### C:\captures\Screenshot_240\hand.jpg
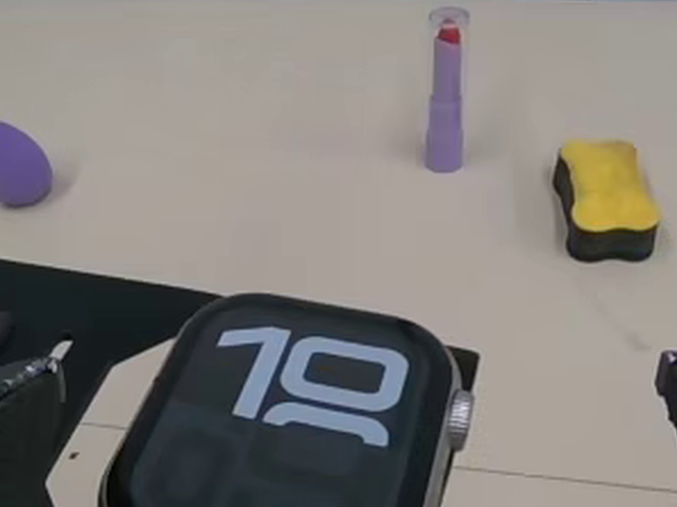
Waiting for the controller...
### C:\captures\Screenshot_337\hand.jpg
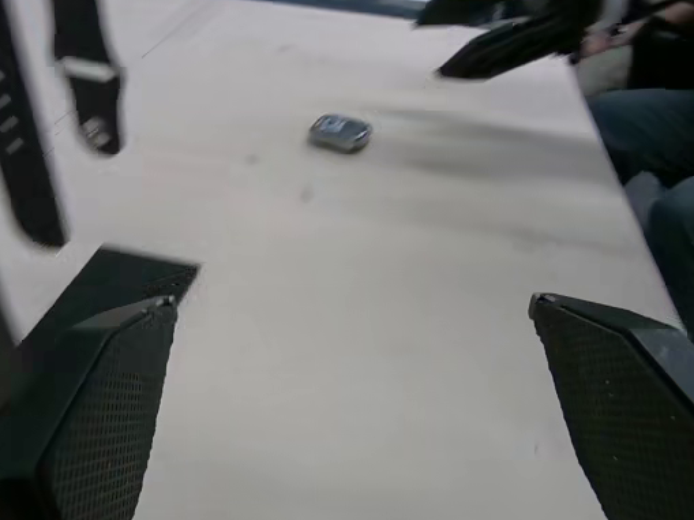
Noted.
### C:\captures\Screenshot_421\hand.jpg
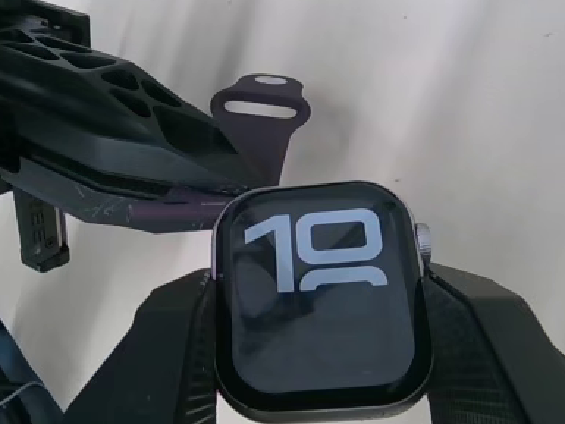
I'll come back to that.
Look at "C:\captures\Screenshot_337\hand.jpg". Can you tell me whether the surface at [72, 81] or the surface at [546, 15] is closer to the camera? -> the surface at [72, 81]
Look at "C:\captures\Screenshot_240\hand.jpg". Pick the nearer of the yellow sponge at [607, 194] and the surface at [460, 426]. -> the surface at [460, 426]
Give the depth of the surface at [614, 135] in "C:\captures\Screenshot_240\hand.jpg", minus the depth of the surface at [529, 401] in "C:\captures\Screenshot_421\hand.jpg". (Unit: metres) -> 0.425 metres
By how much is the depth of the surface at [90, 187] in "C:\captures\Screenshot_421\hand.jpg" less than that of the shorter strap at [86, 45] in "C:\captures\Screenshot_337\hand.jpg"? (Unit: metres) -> 0.057 metres
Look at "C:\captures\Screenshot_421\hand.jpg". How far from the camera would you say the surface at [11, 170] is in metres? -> 0.115 metres
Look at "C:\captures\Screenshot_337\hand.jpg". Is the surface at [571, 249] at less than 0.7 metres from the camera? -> yes
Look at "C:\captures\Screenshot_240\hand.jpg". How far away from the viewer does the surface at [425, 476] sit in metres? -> 0.098 metres
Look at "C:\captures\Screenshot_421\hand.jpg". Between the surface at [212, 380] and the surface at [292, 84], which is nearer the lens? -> the surface at [212, 380]
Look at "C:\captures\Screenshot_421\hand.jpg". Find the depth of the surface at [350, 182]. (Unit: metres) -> 0.100 metres
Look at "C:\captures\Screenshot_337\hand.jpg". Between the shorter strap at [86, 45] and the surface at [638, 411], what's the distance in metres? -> 0.173 metres
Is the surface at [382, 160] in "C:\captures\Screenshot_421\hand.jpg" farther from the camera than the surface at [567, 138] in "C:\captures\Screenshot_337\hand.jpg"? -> no
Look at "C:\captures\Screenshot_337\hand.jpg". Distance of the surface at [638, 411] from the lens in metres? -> 0.072 metres
